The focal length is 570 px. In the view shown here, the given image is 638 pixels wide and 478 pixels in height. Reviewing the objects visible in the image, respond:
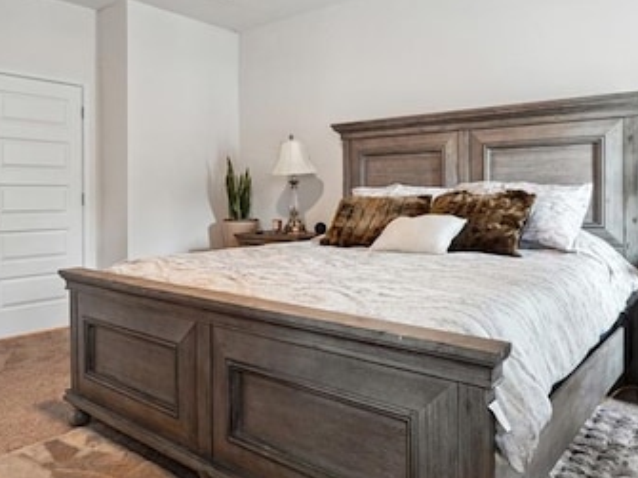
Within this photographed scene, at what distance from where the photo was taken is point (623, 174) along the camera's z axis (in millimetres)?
3090

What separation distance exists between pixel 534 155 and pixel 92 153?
11.5ft

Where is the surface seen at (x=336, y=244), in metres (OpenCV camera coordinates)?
(0.10, 0.03, 3.36)

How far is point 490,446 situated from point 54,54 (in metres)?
4.45

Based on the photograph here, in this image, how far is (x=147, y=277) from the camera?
2.43 metres

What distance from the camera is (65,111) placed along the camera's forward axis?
4583 mm

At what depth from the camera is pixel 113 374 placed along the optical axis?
2504 mm

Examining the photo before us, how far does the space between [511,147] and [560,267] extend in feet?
4.21

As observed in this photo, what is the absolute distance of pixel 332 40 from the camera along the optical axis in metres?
4.59

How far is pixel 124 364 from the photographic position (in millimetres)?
2432

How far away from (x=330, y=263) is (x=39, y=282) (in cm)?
295

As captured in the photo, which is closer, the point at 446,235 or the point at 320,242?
the point at 446,235

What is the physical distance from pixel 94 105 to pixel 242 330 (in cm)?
359

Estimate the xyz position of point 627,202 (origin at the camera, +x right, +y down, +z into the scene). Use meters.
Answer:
(1.70, -0.20, 3.09)

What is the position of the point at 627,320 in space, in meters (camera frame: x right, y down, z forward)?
(1.64, 0.43, 3.01)

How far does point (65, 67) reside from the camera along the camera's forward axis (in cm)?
456

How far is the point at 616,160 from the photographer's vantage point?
3100 millimetres

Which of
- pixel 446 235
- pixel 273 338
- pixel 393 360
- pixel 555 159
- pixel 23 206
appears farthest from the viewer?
pixel 23 206

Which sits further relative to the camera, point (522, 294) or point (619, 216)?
point (619, 216)

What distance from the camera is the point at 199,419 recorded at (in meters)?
2.08

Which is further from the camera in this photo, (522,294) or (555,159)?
(555,159)

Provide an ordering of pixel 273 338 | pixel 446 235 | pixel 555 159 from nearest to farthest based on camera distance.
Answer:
1. pixel 273 338
2. pixel 446 235
3. pixel 555 159

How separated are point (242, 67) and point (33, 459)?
3925mm
